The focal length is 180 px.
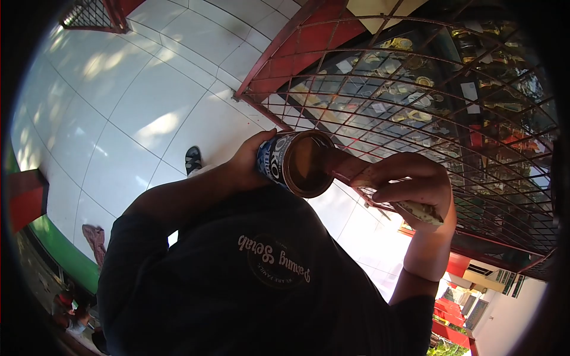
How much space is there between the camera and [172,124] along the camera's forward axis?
1055 millimetres

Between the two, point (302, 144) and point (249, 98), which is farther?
point (249, 98)

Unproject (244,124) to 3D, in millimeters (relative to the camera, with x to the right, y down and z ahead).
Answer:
(-301, -418, 1270)

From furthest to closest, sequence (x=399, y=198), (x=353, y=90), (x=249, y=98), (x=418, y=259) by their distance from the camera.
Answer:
1. (x=249, y=98)
2. (x=353, y=90)
3. (x=418, y=259)
4. (x=399, y=198)

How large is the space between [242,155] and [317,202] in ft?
5.267

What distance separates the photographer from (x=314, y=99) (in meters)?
1.249

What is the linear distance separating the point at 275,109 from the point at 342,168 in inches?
47.59

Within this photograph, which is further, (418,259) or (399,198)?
(418,259)

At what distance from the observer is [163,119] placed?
98.3cm

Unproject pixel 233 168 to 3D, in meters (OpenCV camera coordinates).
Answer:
(-0.094, -0.023, 0.317)

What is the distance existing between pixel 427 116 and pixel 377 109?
0.945 ft

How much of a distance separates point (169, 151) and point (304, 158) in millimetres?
1135

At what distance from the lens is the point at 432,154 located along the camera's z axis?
33.48 inches

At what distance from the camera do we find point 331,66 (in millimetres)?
743

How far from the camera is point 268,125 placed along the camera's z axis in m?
1.327

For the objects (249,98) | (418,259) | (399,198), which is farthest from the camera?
(249,98)

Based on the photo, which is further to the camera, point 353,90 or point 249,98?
point 249,98

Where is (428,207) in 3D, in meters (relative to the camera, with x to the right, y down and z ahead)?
(0.148, 0.027, 0.146)

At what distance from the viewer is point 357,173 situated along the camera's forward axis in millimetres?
213

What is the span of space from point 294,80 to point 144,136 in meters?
1.041

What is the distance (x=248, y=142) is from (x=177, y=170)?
1.024m

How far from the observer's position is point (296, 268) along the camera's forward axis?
189mm

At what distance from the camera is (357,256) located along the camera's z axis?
207.2cm
